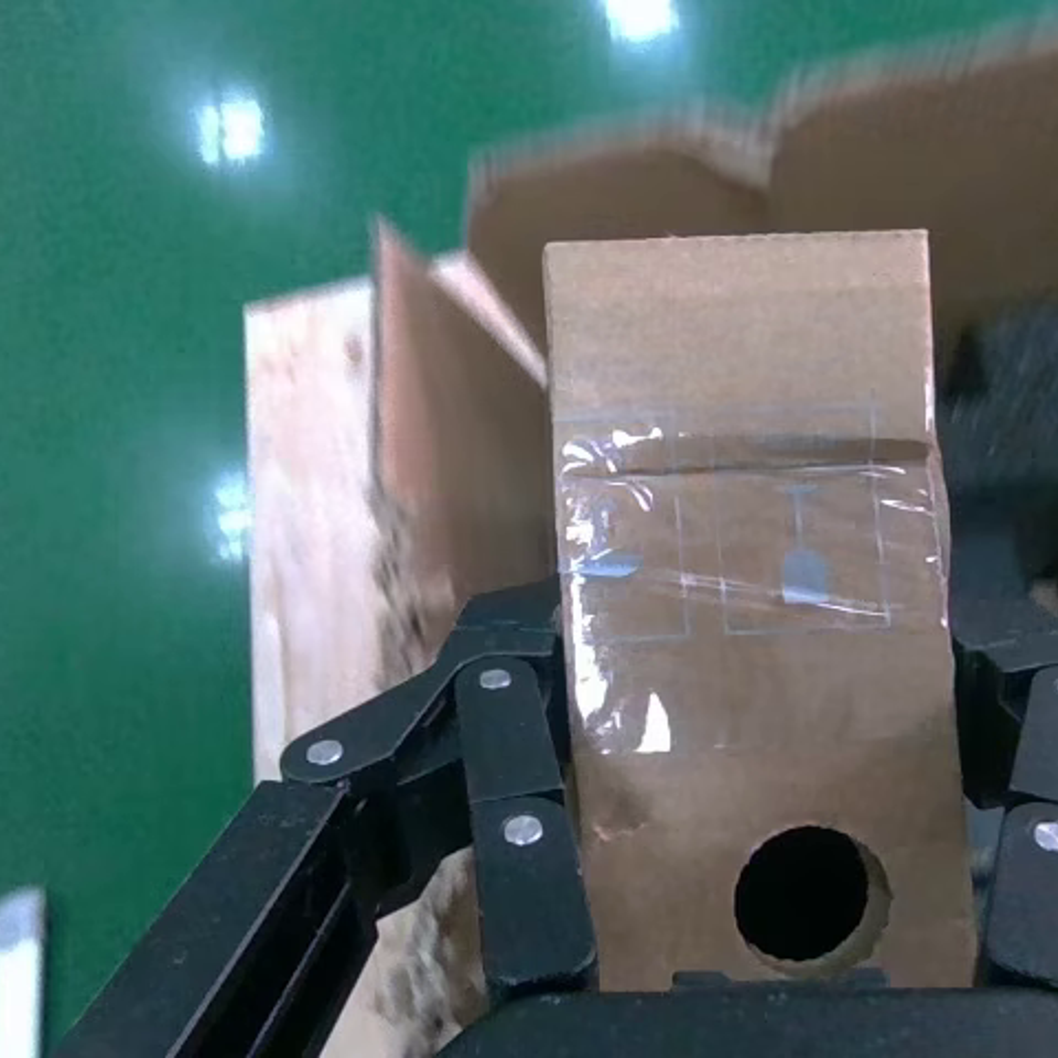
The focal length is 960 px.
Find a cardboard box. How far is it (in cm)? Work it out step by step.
Location: (741, 347)
Edge pixels: (568, 627), (944, 602)
Span in pixels = √((944 − 568)² + (627 − 602)²) = 377 px
Actual span ≈ 5.3 cm
Depth = focal length × actual span / span in pixels = 960 × 5.3 / 377 = 13.5 cm
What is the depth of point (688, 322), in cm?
13.8
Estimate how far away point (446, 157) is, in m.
0.586
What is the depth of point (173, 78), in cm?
62.7
